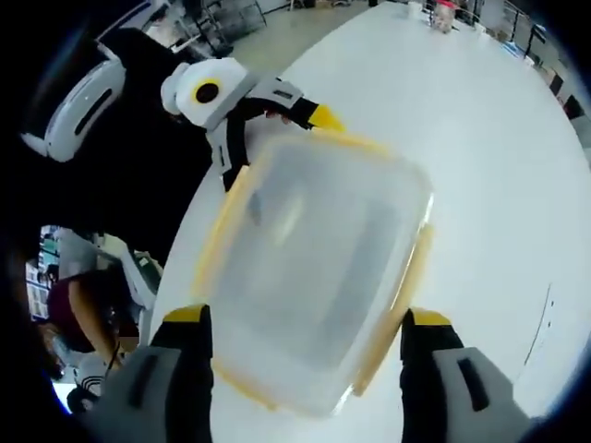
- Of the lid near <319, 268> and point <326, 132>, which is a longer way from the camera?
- Probably the lid near <319, 268>.
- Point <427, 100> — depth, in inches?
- The depth is 8.9 in.
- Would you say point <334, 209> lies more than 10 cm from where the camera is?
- Yes
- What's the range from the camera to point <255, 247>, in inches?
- It's roughly 8.6 in from the lens.
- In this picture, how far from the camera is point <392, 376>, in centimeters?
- I'd estimate 14.5 cm.
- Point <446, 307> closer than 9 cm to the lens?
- No
